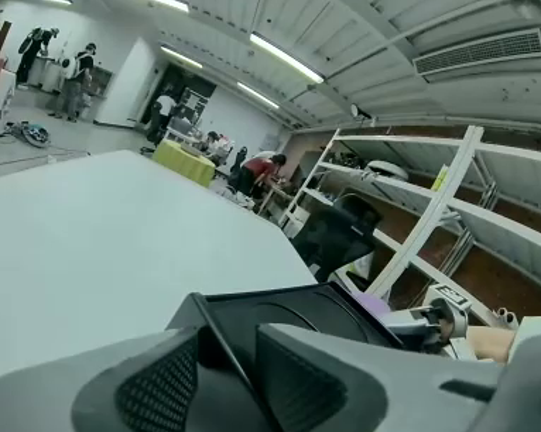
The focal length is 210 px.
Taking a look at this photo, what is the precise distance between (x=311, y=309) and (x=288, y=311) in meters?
0.025

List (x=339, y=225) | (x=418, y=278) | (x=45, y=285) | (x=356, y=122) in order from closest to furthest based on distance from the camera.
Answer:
(x=45, y=285), (x=339, y=225), (x=418, y=278), (x=356, y=122)

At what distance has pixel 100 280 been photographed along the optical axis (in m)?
0.162

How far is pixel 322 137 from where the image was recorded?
15.949 ft

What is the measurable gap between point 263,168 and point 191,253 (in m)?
3.581

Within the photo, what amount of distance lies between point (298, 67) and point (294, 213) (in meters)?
2.162

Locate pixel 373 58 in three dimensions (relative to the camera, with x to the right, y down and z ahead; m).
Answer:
(1.409, -2.019, 2.384)

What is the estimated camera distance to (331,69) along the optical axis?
125.22 inches

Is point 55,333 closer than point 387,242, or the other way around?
point 55,333

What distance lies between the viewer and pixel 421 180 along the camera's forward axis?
216.5cm

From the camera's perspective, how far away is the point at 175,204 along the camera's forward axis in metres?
0.440

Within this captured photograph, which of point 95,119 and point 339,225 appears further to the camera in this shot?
point 95,119

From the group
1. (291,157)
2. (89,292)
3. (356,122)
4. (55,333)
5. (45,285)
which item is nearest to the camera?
(55,333)

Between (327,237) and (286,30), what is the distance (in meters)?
3.197

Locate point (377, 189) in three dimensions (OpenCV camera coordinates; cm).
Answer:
(121.4, -29.5, 236.1)

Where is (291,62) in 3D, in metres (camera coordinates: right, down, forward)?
(0.382, -2.221, 2.788)

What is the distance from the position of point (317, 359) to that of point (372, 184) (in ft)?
8.291

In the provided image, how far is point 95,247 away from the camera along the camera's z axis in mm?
190

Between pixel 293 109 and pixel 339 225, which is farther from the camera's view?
pixel 293 109

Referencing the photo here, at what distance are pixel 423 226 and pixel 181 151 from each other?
1.975 metres

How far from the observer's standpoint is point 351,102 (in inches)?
152.43

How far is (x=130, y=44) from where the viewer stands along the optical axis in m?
3.470

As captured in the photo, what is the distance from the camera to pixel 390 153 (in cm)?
229.3
